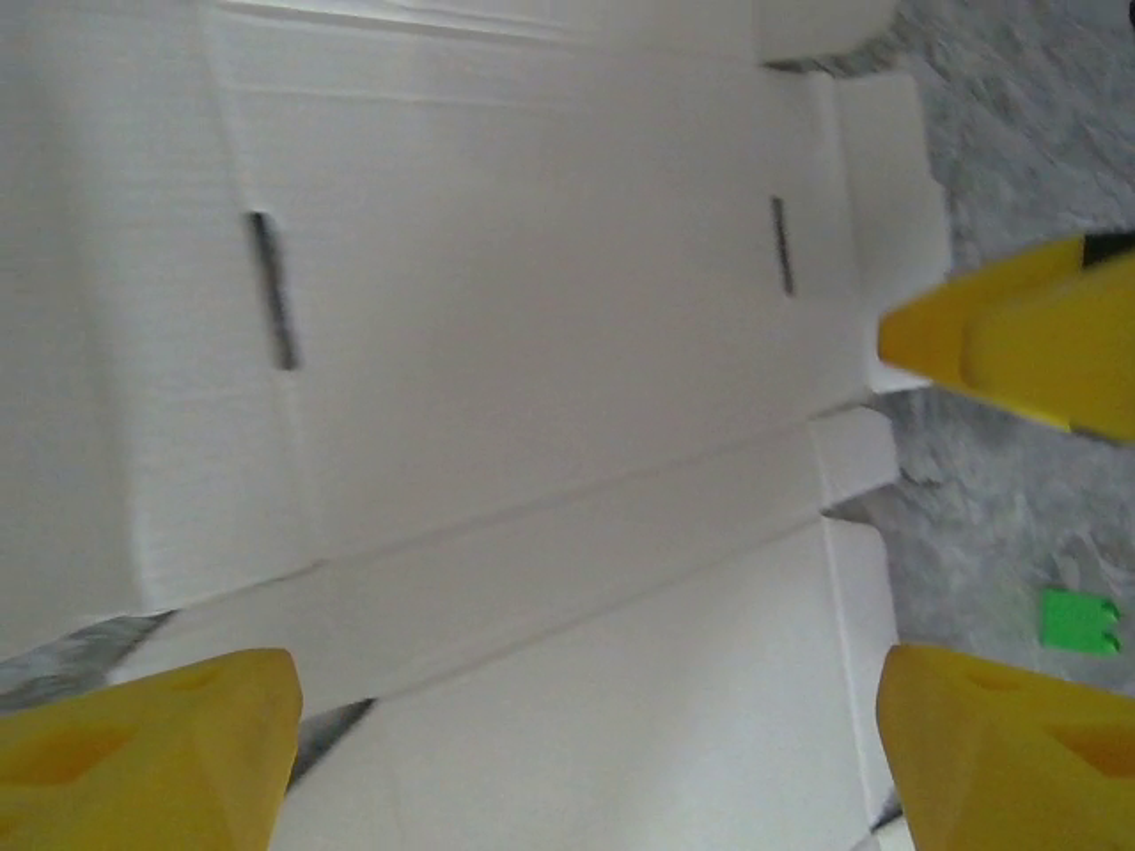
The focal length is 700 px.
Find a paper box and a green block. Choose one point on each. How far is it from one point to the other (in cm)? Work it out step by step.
Paper box: at (534, 320), depth ~ 22.0 cm
Green block: at (1077, 621), depth ~ 37.7 cm
Gap across the image ~ 32.1 cm
Depth gap = 37.7 - 22.0 = 15.7 cm
Distance = sqrt(gap across the image**2 + depth gap**2) = sqrt(32.1**2 + 15.7**2) = 35.7 cm
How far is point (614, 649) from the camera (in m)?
0.23
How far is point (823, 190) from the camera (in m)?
0.30
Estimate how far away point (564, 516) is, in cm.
22.3
